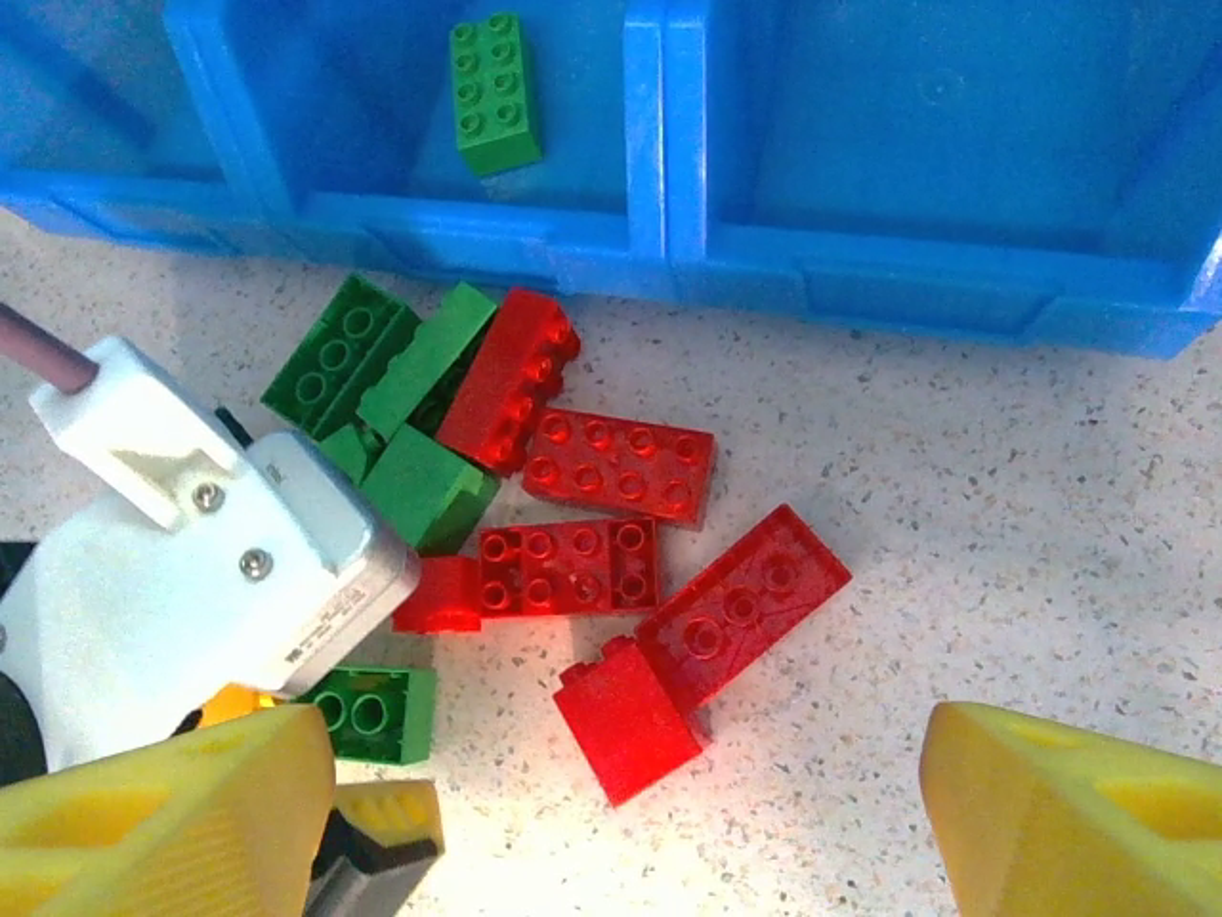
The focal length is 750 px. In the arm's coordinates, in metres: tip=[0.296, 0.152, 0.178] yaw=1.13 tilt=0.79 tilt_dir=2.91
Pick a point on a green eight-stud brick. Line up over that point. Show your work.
Green eight-stud brick: pixel (493, 92)
Spot straight below the gripper: (729, 717)
Gap right in the image ≈ -0.082 m
Gap up in the image ≈ 0.248 m
Image right, in the arm's axes = (cos(yaw), sin(yaw)) = (cos(1.13), sin(1.13)) = (0.427, 0.904)
Image up, in the arm's axes = (-sin(yaw), cos(yaw)) = (-0.904, 0.427)
Move = gap right × image right + gap up × image up = -0.082 × (0.427, 0.904) + 0.248 × (-0.904, 0.427) = (-0.259, 0.032) m
Target = tip + move = (0.296, 0.152) + (-0.259, 0.032) = (0.037, 0.184) m
Distance to move = √((-0.259)² + 0.032²) = 0.261 m
Lined up before the move (within 0.02 m)? 0.261 ≥ 0.02, so no
